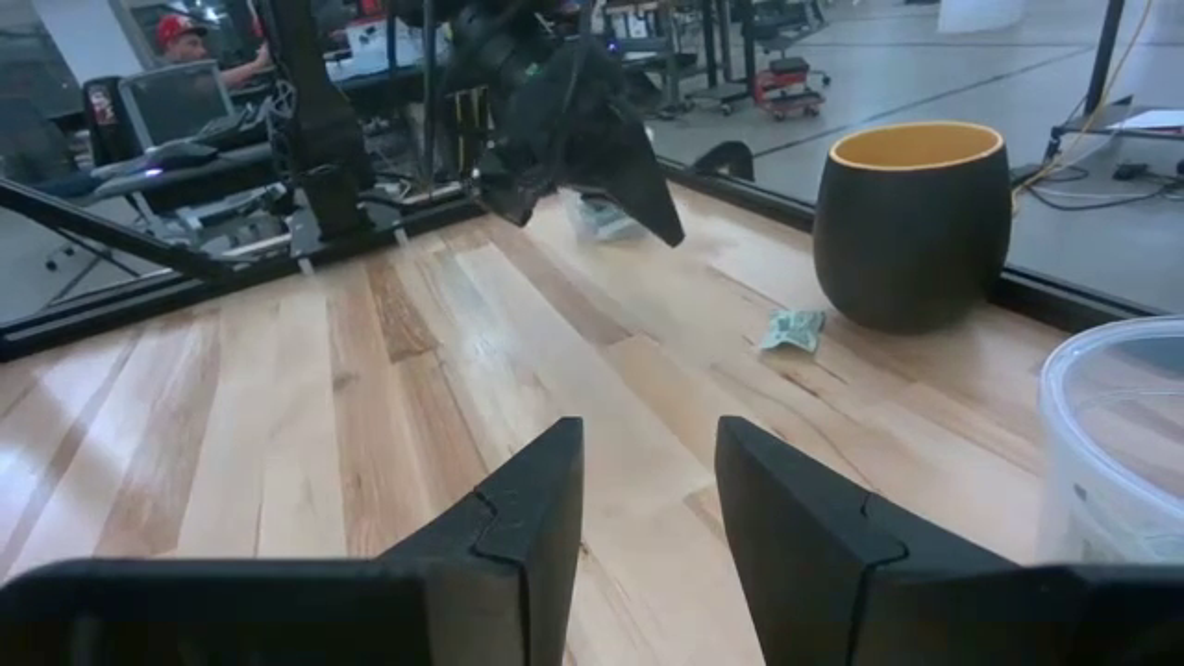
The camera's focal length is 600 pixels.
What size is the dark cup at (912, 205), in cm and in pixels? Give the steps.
True span ≈ 12.8 cm
Endpoints: (912, 124), (912, 332)
Span in pixels = 332 - 124 = 208 px
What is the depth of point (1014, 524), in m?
0.241
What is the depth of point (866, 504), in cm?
7.1
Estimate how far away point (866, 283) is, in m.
0.342
